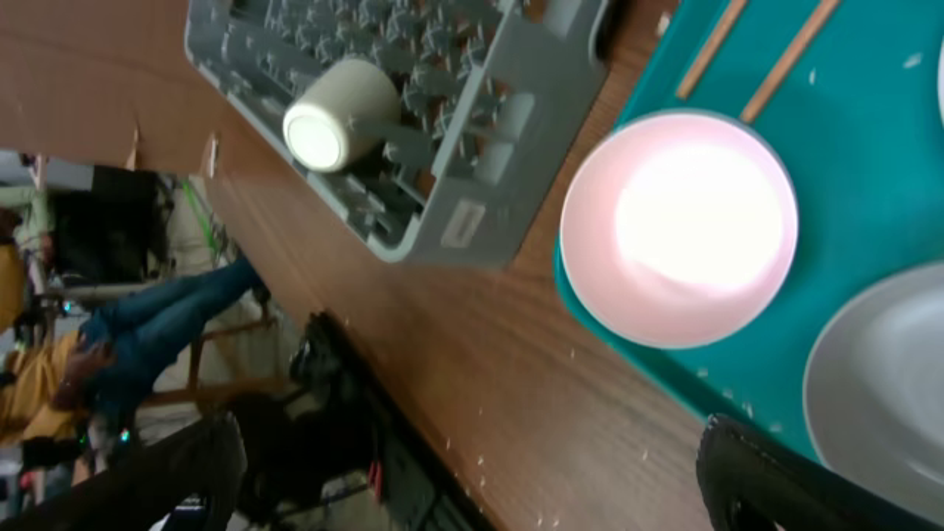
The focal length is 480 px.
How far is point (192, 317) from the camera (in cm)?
176.3
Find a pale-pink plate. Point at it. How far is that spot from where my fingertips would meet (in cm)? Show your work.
Where the fingertips would meet: at (466, 439), depth: about 9.5 cm
Pale-pink plate: at (680, 214), depth: about 26.7 cm
Forward = object depth - fingertip depth = 26.7 - 9.5 = 17.2 cm
Right of the fingertips: about 11.9 cm
Down from the fingertips: about -6.2 cm
Straight-line distance = sqrt(forward^2 + right^2 + down^2) = sqrt(17.2^2 + 11.9^2 + (-6.2)^2) = 21.8 cm
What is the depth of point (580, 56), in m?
0.29
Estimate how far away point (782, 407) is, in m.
0.25
